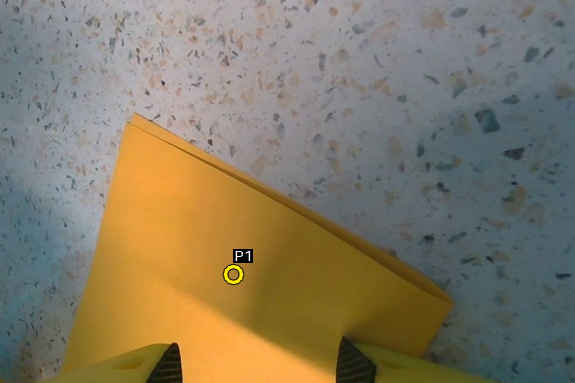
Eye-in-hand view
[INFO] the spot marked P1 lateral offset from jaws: left 0.7 centimetres
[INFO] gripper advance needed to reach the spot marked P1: 1.9 centimetres
